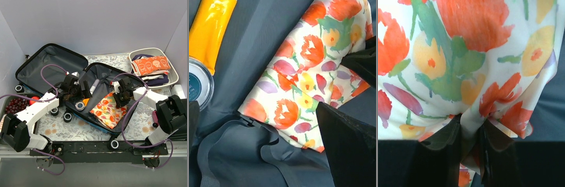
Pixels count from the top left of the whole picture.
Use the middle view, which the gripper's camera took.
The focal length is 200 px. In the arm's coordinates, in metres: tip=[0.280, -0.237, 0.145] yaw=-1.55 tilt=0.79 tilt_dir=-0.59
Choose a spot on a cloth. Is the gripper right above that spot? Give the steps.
Cloth: pixel (315, 71)
Going straight down, the gripper lands at: (213, 77)
Error right in the picture ~ 0.140 m
Error up in the picture ~ -0.001 m
Picture right, in the arm's axes = (cos(yaw), sin(yaw)) = (cos(-1.55), sin(-1.55)) = (0.021, -1.000)
Picture up, in the arm's axes = (-sin(yaw), cos(yaw)) = (1.000, 0.021)
Move = error right * picture right + error up * picture up = 0.140 * (0.021, -1.000) + (-0.001) * (1.000, 0.021) = (0.002, -0.140) m
New position = tip + move = (0.280, -0.237) + (0.002, -0.140) = (0.282, -0.377) m
Length of the move = sqrt(0.002**2 + (-0.140)**2) = 0.140 m
Lined up (within 0.02 m)? 0.140 >= 0.02, so no
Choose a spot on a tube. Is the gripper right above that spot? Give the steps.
Tube: pixel (209, 23)
Going straight down, the gripper lands at: (213, 77)
Error right in the picture ~ -0.003 m
Error up in the picture ~ 0.061 m
Picture right, in the arm's axes = (cos(yaw), sin(yaw)) = (cos(-1.55), sin(-1.55)) = (0.021, -1.000)
Picture up, in the arm's axes = (-sin(yaw), cos(yaw)) = (1.000, 0.021)
Move = error right * picture right + error up * picture up = -0.003 * (0.021, -1.000) + 0.061 * (1.000, 0.021) = (0.061, 0.004) m
New position = tip + move = (0.280, -0.237) + (0.061, 0.004) = (0.341, -0.233) m
Length of the move = sqrt(0.061**2 + 0.004**2) = 0.061 m
Lined up (within 0.02 m)? 0.061 >= 0.02, so no
